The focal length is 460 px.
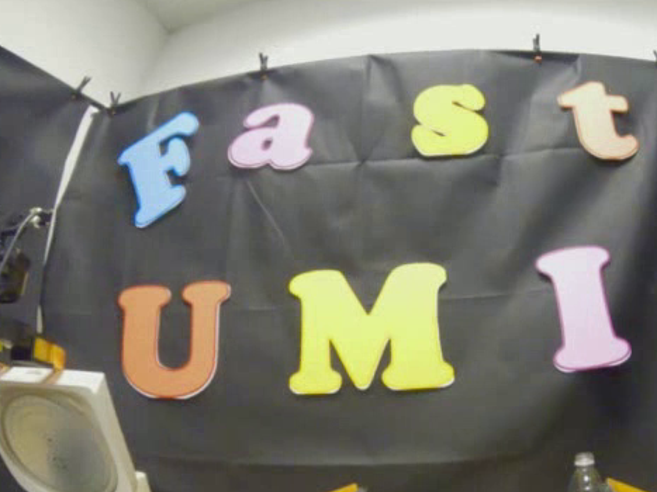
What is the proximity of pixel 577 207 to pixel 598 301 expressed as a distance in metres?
0.27

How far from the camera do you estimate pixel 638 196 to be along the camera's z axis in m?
0.89

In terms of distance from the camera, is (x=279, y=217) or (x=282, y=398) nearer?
(x=282, y=398)

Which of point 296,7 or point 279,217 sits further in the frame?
point 296,7

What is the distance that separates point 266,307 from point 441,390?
444mm

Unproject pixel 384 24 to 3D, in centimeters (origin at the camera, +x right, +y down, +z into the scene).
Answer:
(13.5, -97.6, 154.6)

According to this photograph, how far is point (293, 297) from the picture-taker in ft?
3.39

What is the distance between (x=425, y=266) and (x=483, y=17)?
1.18 metres

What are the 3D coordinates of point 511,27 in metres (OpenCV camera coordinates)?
(0.561, -0.922, 1.350)

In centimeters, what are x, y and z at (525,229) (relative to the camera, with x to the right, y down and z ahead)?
(44.1, -4.9, 95.5)

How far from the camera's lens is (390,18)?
1561 millimetres

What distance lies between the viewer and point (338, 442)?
2.884 feet

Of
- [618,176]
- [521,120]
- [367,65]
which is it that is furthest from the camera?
[367,65]

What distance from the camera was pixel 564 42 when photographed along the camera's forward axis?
1.22 m

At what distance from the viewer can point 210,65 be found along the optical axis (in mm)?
1778

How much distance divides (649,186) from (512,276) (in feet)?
1.45

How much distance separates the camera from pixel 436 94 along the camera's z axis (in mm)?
1179

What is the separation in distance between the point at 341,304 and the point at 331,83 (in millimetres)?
738

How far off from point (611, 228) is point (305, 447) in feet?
2.93

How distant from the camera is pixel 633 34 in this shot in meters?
1.21

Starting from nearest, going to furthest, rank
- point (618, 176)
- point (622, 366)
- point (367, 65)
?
point (622, 366) → point (618, 176) → point (367, 65)

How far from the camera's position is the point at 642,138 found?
95.8cm

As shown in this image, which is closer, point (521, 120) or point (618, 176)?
point (618, 176)
